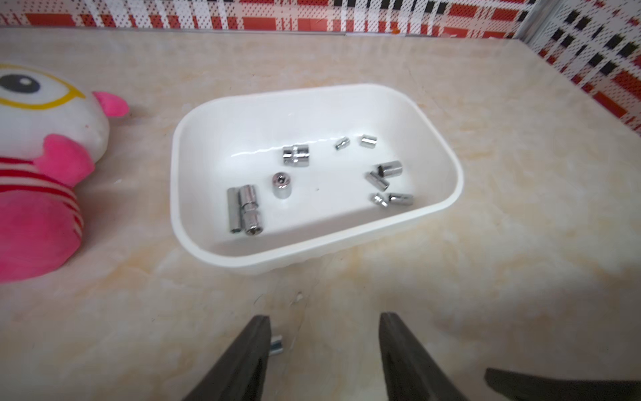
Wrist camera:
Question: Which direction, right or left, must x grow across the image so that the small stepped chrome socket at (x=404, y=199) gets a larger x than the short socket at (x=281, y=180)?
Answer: Right.

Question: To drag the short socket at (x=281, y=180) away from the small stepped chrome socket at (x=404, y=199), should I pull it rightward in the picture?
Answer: No.

